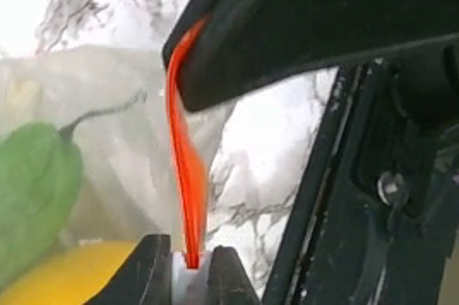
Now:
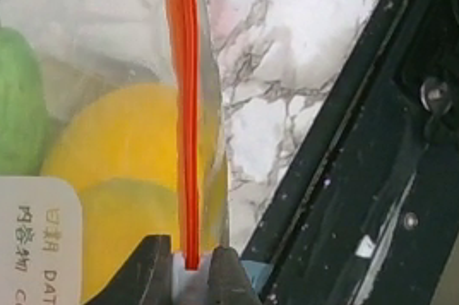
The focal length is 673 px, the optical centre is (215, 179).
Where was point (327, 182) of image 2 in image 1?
[304, 293]
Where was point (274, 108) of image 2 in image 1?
[243, 231]
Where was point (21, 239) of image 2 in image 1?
out of view
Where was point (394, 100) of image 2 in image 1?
[355, 199]
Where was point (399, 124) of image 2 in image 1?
[363, 222]
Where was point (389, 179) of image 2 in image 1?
[362, 277]
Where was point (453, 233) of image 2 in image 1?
out of view
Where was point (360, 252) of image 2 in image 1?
out of view
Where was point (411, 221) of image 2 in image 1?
out of view
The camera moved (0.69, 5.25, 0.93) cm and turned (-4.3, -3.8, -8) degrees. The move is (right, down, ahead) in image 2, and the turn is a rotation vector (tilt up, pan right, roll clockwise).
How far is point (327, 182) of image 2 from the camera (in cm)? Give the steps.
In image 1: (304, 293)
Lens distortion: small
Without the rotation = (304, 293) rotated by (4.3, 3.8, 8) degrees = (335, 257)
Shift in y = 257 − 182 = 75 px
Pixels from centre = 257 − 179 = 78 px
Depth = (focal length × move down − pixels from centre × move ahead) ÷ shift = (673 × 5.25 − 78 × 0.93) ÷ 75 = (3533.25 − 72.54) ÷ 75 = 3460.71 ÷ 75 = 46.1 cm
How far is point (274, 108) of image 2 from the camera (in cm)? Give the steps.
In image 1: (243, 231)
Lens distortion: small
Without the rotation = (243, 231) rotated by (4.3, 3.8, 8) degrees = (284, 187)
Shift in y = 187 − 108 = 79 px
Pixels from centre = 187 − 179 = 8 px
Depth = (focal length × move down − pixels from centre × move ahead) ÷ shift = (673 × 5.25 − 8 × 0.93) ÷ 79 = (3533.25 − 7.44) ÷ 79 = 3525.81 ÷ 79 = 44.6 cm
